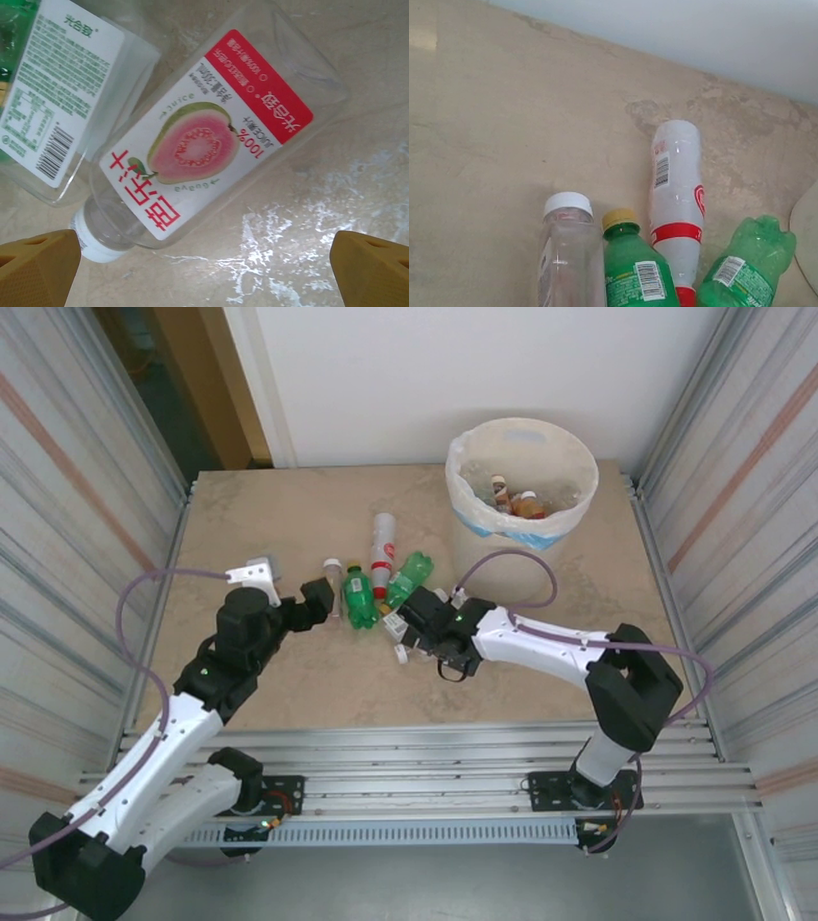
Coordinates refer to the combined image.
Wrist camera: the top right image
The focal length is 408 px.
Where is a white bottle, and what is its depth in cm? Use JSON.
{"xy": [676, 206], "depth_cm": 38.4}
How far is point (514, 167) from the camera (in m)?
0.395
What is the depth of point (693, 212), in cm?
38.2
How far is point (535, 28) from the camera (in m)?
0.549
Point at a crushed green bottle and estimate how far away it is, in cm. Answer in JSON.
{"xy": [742, 284], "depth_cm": 34.4}
